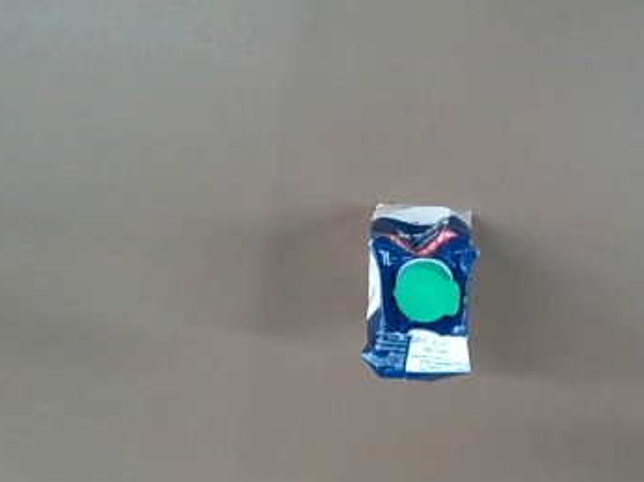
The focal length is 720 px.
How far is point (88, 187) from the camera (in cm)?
56.7
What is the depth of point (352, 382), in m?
0.607
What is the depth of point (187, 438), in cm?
62.1
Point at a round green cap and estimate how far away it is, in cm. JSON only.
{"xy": [427, 293], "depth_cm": 38.6}
